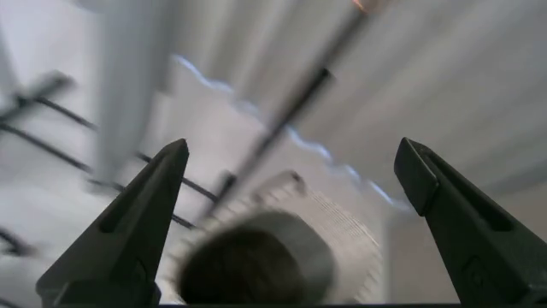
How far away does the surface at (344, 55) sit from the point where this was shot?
Looks like 104.8 cm.
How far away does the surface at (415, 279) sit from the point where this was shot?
Looks like 118.4 cm.
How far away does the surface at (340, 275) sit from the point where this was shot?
Looks like 79.5 cm.
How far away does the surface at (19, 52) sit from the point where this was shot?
Looks like 101.2 cm.
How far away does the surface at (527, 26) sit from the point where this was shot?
Looks like 80.2 cm.
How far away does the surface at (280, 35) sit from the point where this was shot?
Looks like 105.6 cm.
